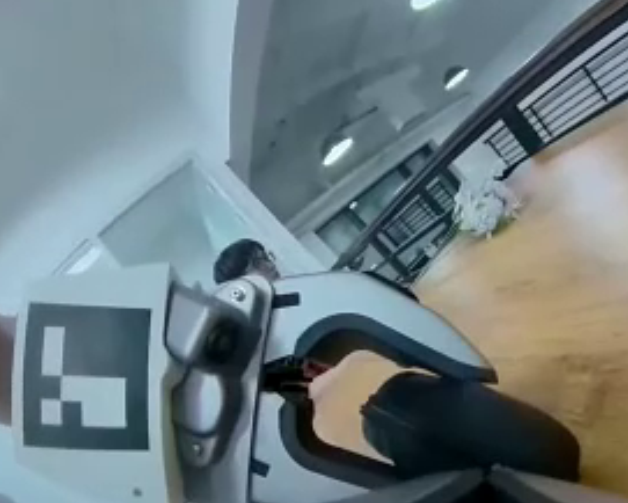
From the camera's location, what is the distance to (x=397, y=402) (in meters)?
0.146

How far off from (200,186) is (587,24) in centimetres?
297.3

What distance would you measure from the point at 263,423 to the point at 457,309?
30.6 cm

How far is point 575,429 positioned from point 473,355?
67mm

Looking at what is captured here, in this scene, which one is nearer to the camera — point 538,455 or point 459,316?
point 538,455

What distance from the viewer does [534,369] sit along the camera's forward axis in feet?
0.602

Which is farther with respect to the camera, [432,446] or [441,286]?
[441,286]

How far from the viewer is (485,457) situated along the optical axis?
10.6 cm

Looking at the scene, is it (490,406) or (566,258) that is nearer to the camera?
(490,406)

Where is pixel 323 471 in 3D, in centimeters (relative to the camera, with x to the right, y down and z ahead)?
(-0.3, 9.2, 13.8)

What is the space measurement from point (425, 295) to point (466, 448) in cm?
46.6

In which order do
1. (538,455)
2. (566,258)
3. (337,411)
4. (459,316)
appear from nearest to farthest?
1. (538,455)
2. (566,258)
3. (459,316)
4. (337,411)

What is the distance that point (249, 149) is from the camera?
306.3 cm

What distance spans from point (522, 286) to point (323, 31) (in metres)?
4.031

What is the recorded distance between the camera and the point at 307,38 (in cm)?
355.3

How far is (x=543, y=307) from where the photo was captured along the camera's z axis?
0.752 ft

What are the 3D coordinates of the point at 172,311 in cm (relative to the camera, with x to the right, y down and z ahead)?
(-5.4, 2.1, 14.2)

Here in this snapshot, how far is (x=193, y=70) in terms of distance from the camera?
238.8 centimetres

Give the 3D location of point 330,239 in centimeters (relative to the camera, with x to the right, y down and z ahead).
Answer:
(25.4, -19.0, 599.3)

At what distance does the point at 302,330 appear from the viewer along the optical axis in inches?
6.32

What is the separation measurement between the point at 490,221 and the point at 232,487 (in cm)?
49.9

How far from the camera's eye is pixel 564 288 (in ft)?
0.733

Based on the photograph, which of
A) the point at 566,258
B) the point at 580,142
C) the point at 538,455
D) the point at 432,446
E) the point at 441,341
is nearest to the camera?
the point at 538,455
